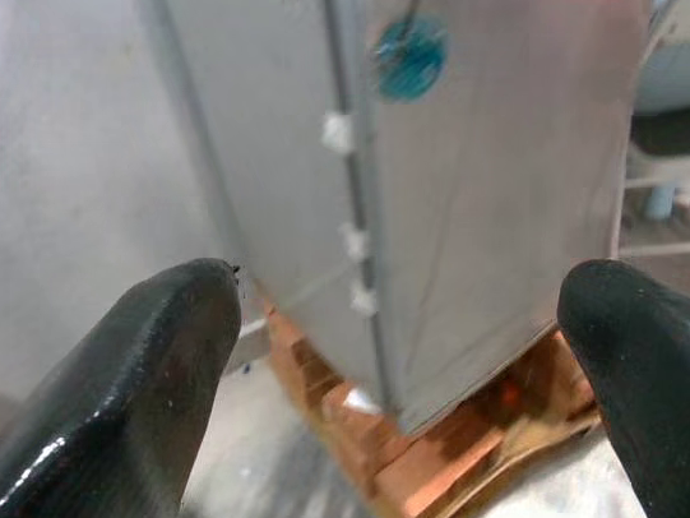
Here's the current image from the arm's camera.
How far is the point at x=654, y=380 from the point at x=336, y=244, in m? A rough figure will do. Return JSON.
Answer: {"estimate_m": 0.48}
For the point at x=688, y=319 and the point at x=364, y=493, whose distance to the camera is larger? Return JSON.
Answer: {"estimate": "point at x=364, y=493"}
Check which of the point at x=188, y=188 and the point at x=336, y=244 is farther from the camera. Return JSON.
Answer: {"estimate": "point at x=188, y=188"}
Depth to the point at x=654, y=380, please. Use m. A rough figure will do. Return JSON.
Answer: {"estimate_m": 0.07}
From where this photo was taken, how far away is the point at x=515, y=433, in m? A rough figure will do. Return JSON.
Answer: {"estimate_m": 0.92}
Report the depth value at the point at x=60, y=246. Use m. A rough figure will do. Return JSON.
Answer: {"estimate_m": 0.84}
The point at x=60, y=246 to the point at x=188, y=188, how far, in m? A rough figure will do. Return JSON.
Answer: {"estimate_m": 0.22}
